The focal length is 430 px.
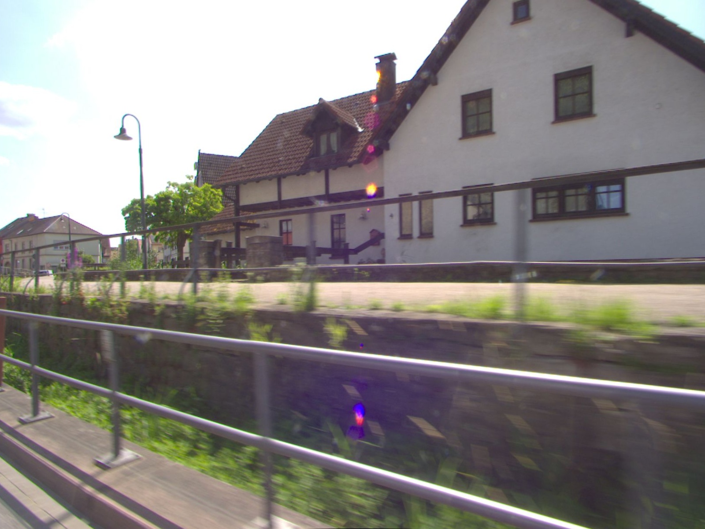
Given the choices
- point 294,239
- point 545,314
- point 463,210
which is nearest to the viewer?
point 545,314

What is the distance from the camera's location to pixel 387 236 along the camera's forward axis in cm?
1466

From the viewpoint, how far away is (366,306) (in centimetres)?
432

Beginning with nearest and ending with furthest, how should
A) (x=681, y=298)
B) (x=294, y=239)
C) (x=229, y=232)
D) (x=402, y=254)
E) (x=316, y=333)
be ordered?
(x=316, y=333) < (x=681, y=298) < (x=402, y=254) < (x=294, y=239) < (x=229, y=232)

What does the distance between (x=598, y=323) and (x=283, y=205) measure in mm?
15613

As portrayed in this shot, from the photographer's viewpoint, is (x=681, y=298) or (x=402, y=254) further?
(x=402, y=254)

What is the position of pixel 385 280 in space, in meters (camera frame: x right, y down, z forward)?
(0.69, 0.33, 9.06)

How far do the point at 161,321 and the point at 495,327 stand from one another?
13.9 ft

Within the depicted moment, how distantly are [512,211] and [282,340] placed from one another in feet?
33.3

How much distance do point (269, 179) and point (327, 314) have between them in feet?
45.4

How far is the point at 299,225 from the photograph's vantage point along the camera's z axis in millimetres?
18608

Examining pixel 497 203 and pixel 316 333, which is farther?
pixel 497 203

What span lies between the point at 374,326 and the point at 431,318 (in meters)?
0.46

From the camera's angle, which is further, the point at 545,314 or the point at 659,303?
the point at 659,303

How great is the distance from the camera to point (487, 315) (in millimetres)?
3252

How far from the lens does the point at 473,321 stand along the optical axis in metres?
3.22

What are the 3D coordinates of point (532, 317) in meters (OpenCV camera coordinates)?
(1.32, 0.37, 3.12)

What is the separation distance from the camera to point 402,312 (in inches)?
148

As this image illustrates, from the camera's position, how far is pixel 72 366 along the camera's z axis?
23.3 feet

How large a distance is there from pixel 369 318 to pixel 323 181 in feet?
44.2

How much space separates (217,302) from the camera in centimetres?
470

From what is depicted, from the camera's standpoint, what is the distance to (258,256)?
36.1ft

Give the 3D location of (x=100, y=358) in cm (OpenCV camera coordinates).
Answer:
(-361, 130, 626)
